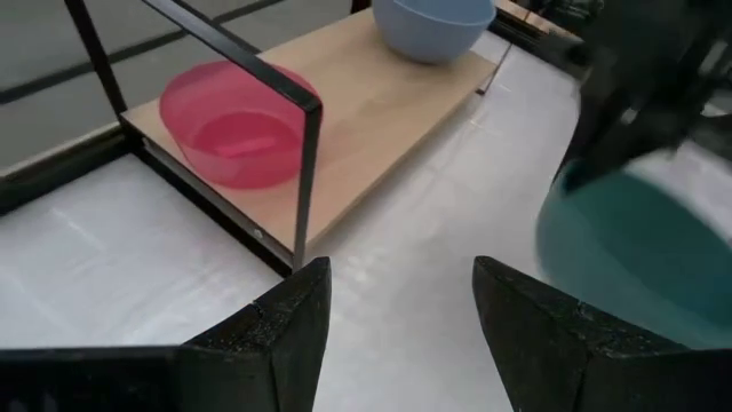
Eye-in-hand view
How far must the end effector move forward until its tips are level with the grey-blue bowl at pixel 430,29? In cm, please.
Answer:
34.2 cm from the fingertips.
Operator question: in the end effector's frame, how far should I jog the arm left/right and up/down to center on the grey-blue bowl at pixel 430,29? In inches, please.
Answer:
It's 2.1 in to the right and 4.0 in up.
